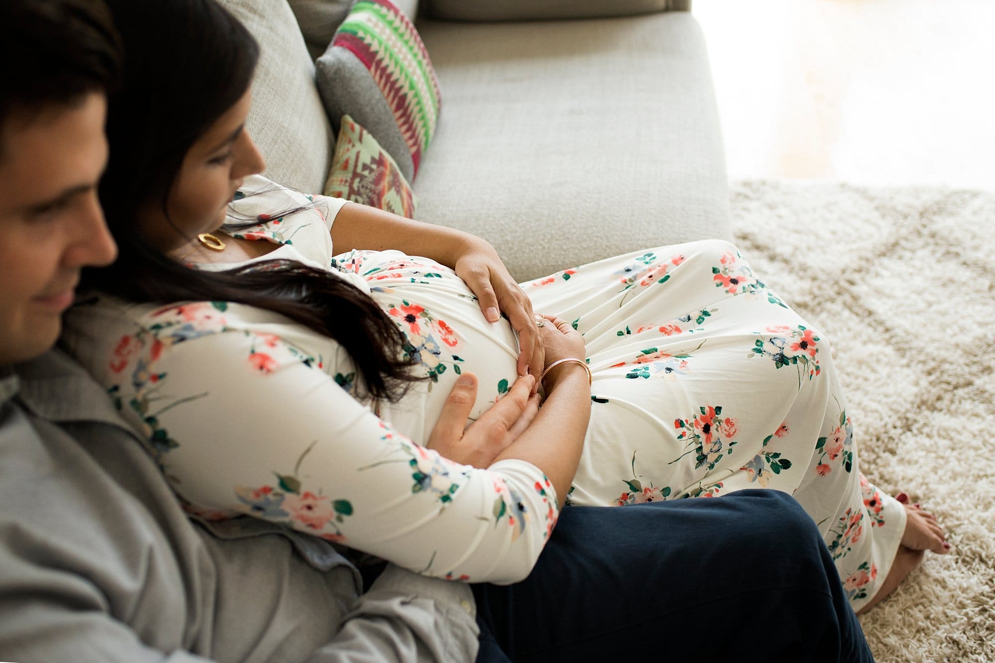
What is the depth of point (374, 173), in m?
1.55
